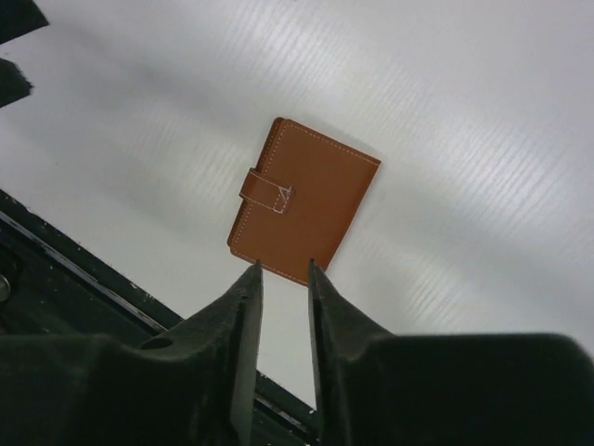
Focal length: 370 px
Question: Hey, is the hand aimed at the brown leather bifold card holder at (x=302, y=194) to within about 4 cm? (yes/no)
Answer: no

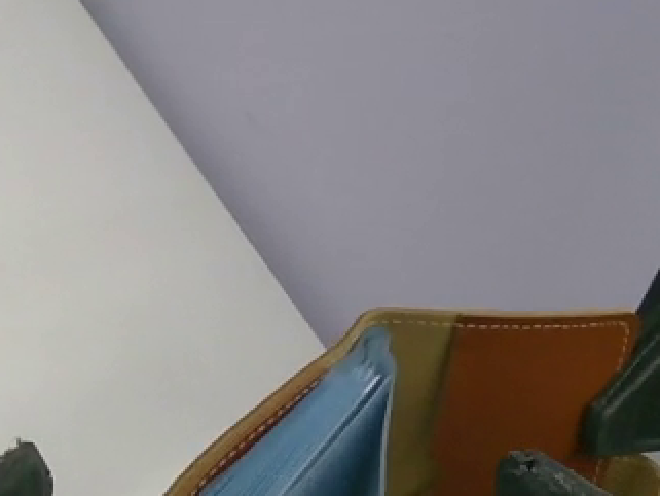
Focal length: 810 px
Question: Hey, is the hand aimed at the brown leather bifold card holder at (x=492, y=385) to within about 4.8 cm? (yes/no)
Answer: no

